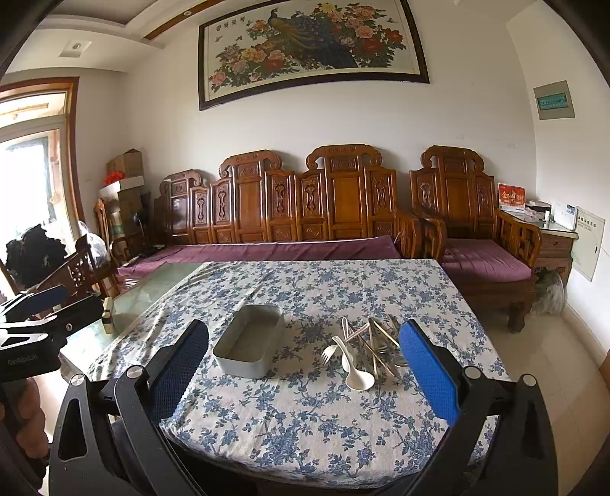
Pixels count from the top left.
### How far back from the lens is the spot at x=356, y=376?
Approx. 0.42 m

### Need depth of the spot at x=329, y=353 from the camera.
Approx. 0.47 m

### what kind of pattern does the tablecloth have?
blue flowers and leaves

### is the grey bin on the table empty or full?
the grey bin is empty.

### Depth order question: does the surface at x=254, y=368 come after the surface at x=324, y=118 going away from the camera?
No

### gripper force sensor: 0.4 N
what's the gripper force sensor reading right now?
0.4 N

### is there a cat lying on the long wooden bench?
no, there's no cat on the bench.

